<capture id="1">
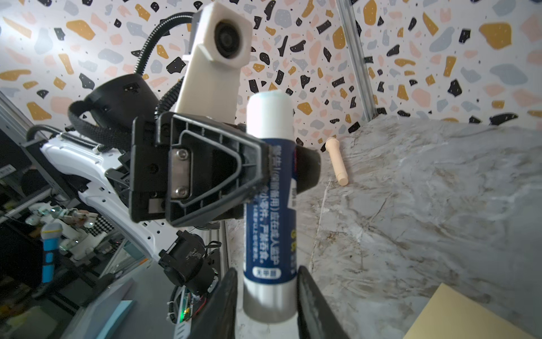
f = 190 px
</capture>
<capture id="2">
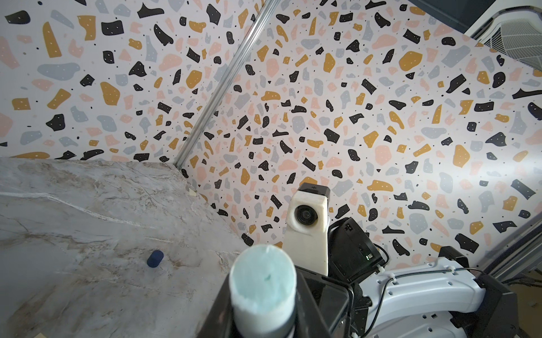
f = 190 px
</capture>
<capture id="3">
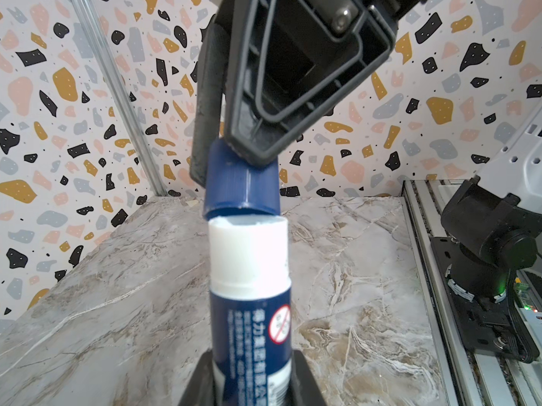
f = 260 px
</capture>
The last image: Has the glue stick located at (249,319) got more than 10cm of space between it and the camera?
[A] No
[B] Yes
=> [A] No
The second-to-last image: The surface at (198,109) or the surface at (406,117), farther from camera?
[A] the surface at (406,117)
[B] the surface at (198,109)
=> [B] the surface at (198,109)
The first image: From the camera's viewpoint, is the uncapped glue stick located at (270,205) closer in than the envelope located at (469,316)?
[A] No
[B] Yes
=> [B] Yes
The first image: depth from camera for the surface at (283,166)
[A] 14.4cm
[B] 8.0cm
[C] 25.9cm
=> [B] 8.0cm
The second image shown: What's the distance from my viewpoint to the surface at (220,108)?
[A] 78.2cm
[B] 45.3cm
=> [A] 78.2cm
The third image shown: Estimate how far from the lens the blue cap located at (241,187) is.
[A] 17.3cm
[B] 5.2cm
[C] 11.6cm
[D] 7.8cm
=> [D] 7.8cm
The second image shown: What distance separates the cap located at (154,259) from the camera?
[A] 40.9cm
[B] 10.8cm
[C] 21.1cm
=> [A] 40.9cm
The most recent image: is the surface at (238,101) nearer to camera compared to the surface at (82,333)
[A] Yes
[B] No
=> [A] Yes
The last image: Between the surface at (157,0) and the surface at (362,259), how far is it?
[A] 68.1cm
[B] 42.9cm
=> [A] 68.1cm
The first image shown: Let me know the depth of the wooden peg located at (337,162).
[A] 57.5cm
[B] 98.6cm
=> [A] 57.5cm
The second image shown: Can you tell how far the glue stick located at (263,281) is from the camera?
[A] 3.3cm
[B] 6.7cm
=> [B] 6.7cm
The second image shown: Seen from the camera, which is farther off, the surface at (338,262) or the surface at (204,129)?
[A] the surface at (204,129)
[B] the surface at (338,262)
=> [A] the surface at (204,129)
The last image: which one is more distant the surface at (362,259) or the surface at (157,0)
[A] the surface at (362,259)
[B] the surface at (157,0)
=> [B] the surface at (157,0)
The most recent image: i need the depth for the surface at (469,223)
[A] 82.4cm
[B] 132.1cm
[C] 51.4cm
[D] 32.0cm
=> [D] 32.0cm
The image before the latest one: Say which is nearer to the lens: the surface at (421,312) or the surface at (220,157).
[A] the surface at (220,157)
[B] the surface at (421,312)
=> [B] the surface at (421,312)
